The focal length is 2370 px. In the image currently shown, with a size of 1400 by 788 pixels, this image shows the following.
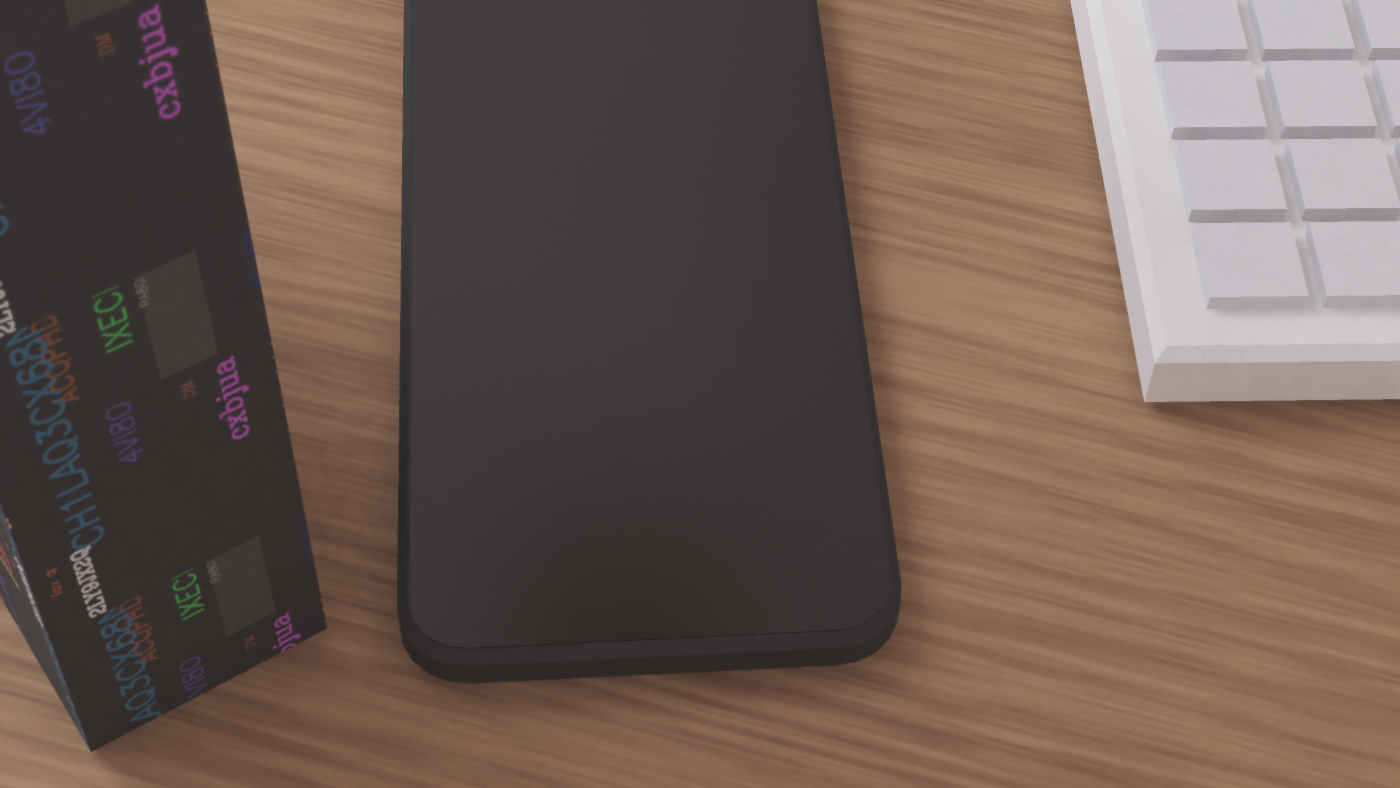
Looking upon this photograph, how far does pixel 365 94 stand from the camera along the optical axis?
429 millimetres

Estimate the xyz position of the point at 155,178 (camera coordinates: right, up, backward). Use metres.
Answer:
(-0.062, 0.025, -0.272)

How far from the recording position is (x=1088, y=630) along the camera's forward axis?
1.185 ft

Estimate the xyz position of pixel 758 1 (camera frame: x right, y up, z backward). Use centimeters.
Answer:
(1.1, 7.2, -43.4)

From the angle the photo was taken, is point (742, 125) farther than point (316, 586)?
Yes

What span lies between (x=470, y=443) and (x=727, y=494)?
4.1 cm

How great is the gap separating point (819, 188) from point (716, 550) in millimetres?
77

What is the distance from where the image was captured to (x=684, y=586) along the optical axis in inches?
13.97

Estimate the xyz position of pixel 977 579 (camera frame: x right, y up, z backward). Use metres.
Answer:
(0.043, -0.029, -0.366)

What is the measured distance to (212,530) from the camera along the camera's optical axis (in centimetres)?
32.4

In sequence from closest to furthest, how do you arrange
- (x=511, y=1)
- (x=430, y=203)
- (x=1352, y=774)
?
(x=1352, y=774)
(x=430, y=203)
(x=511, y=1)

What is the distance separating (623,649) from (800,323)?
68 mm

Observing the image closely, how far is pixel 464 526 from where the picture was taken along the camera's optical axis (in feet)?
1.184

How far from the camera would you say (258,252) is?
0.405 meters

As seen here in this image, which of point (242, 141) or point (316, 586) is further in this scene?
point (242, 141)

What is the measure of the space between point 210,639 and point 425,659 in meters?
0.031

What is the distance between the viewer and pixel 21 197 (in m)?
0.263

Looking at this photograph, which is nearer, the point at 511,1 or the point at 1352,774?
the point at 1352,774

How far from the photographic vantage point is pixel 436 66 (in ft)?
1.385

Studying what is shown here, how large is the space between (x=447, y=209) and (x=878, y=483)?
9.0 cm

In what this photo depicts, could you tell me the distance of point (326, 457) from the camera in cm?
37.9

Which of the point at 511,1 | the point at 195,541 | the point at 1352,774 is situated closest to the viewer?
the point at 195,541

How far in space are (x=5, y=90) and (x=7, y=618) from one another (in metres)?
0.130
